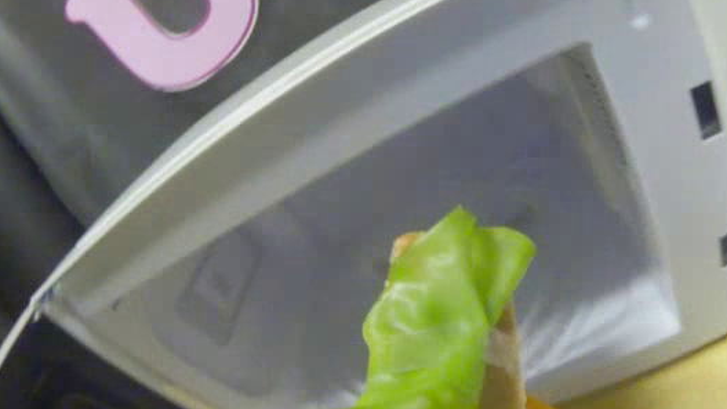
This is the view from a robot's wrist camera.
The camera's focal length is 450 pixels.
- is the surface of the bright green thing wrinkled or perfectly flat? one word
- wrinkled
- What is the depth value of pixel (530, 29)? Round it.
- 10 cm
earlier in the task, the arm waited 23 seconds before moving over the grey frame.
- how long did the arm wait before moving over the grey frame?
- it waited 23 seconds.
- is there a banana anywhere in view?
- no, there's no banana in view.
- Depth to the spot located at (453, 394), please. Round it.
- 8 cm
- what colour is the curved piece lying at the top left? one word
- pink
